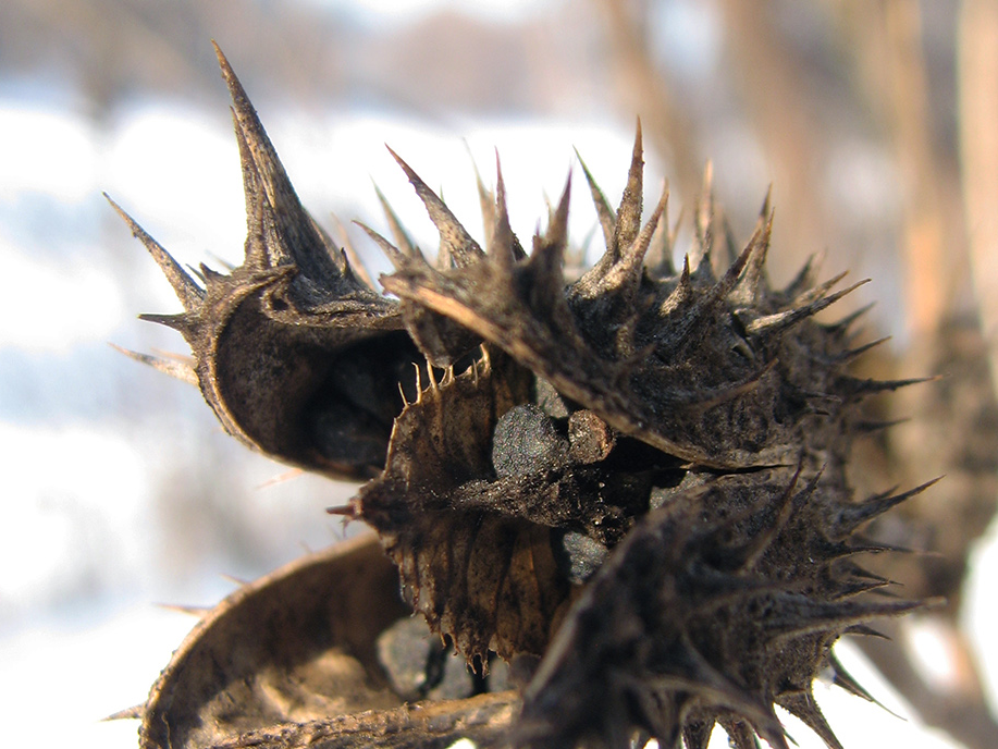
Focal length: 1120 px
1. Give me the range from the camera to the datura stramonium seed pod near x=515, y=513.
It's about 5.9 centimeters away.
